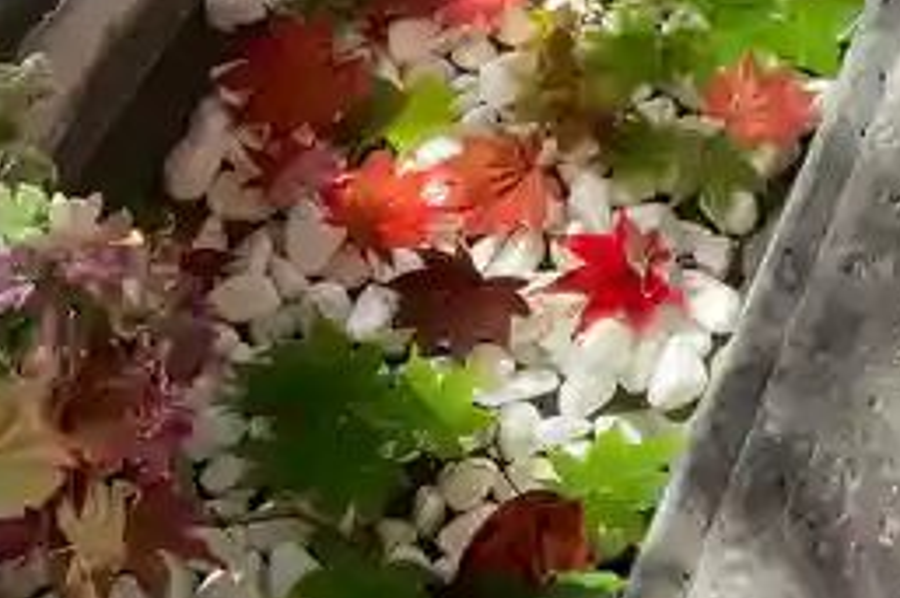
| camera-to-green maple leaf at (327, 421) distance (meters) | 1.59 |
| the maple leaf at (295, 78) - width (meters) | 0.07 |
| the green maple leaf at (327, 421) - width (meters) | 0.09 |
